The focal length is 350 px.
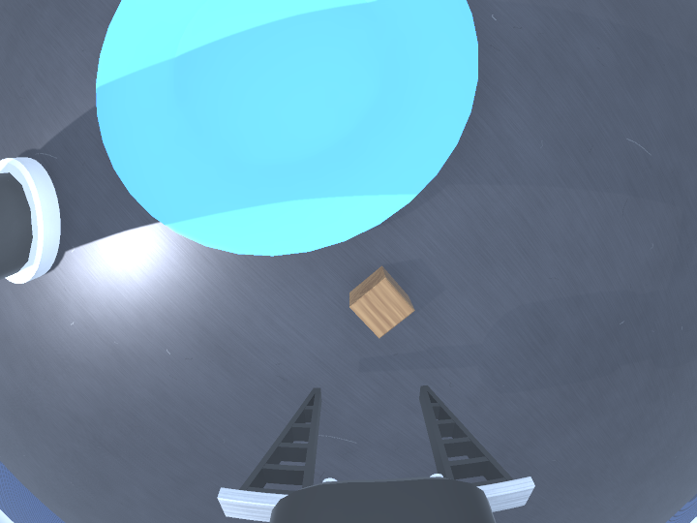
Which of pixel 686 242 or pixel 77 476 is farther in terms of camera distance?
pixel 77 476

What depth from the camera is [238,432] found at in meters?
0.213

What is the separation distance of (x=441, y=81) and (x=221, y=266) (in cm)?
14.9

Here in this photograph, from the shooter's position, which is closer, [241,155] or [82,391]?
[241,155]

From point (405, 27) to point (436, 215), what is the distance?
99 mm

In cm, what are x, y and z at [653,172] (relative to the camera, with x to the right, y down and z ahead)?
(20.4, -5.9, 16.6)

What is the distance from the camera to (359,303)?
164mm

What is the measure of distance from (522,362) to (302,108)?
0.645 ft

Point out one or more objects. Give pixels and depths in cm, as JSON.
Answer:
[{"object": "plate", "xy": [283, 113], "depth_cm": 16.1}, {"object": "block", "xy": [380, 302], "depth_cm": 16.4}]

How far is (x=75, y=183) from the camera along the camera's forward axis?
0.172 metres

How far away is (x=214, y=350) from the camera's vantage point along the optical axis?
0.197 m

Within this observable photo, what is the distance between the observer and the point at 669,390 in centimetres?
20.9

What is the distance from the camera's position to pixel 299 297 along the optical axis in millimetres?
188

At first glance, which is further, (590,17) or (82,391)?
(82,391)

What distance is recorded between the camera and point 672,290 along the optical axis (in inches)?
7.30

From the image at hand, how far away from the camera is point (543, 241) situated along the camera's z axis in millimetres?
179

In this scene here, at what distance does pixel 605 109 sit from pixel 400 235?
0.153 m

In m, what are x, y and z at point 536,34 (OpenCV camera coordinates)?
(0.107, -0.129, 0.149)
